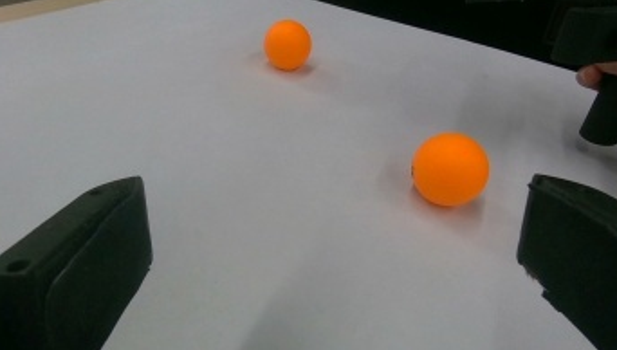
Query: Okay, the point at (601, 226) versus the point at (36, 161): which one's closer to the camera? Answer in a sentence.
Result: Checking the point at (601, 226) against the point at (36, 161), the one with less depth is the point at (601, 226).
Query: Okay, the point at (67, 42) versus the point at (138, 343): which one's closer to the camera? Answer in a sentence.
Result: Checking the point at (67, 42) against the point at (138, 343), the one with less depth is the point at (138, 343).
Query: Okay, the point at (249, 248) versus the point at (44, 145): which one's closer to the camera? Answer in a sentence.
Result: Checking the point at (249, 248) against the point at (44, 145), the one with less depth is the point at (249, 248).
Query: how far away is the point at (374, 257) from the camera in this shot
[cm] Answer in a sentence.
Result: Seen from the camera, the point at (374, 257) lies at a depth of 19 cm.
